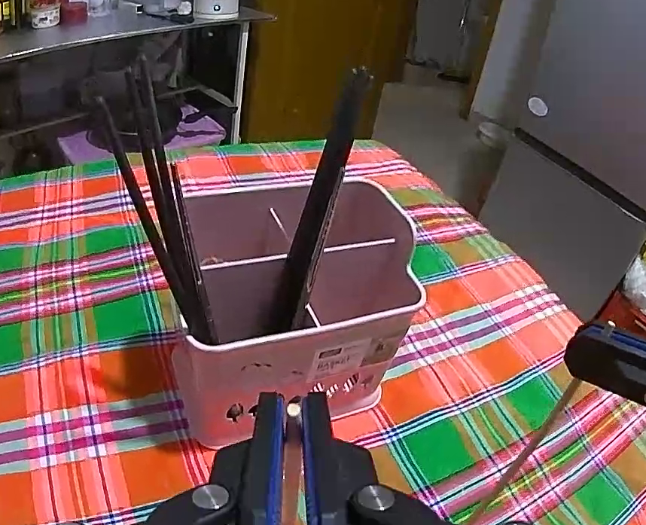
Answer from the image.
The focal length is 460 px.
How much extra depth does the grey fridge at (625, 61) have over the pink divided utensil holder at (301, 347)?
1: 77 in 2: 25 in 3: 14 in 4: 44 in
2
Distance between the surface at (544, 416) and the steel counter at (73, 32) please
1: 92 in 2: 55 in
2
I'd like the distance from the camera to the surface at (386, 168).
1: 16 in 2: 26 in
2
